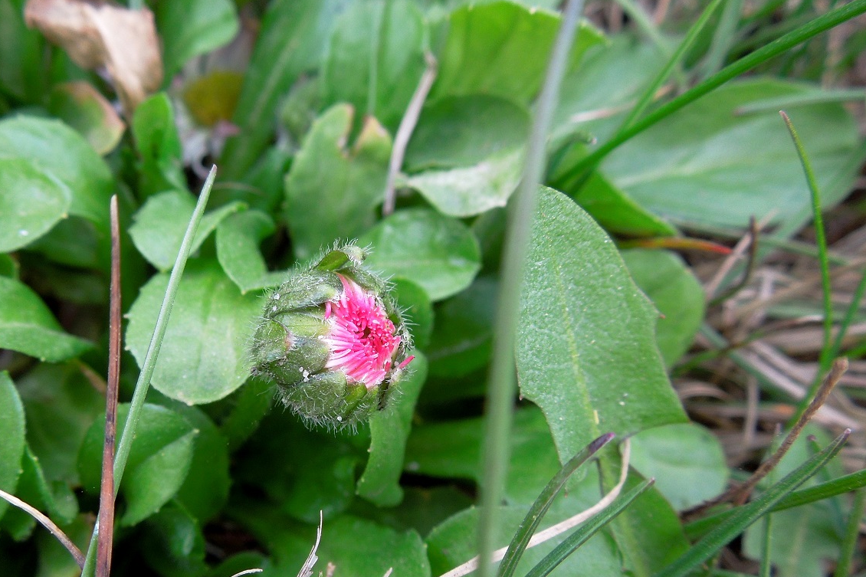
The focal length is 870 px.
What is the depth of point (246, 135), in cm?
9.1
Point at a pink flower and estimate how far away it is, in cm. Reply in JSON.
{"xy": [359, 335], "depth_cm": 5.8}
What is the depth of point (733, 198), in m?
0.093
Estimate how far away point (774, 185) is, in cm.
9.3
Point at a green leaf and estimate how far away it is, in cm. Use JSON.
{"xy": [587, 334], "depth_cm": 6.5}
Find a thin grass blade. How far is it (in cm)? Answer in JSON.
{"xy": [733, 526], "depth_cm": 5.8}
